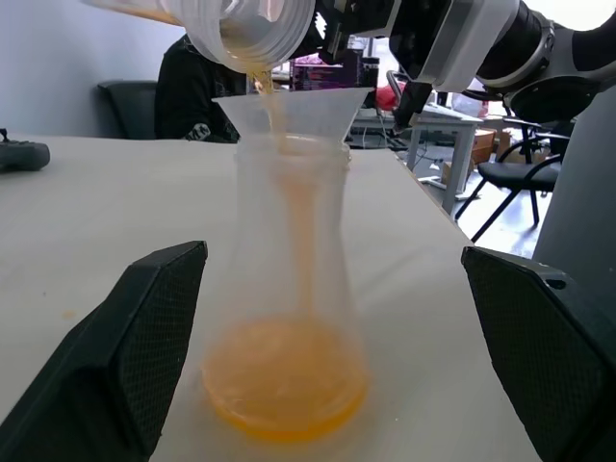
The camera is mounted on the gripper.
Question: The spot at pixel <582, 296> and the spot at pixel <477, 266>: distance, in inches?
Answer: About 1.2 in, straight-line.

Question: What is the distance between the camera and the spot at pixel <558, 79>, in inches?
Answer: Close to 10.8 in.

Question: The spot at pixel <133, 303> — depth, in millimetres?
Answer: Estimated at 65 mm.

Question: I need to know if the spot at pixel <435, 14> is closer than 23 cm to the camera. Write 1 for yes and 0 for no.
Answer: 1

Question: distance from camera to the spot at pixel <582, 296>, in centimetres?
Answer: About 6.8 cm from the camera.

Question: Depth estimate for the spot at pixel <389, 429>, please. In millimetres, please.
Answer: 174 mm, roughly.

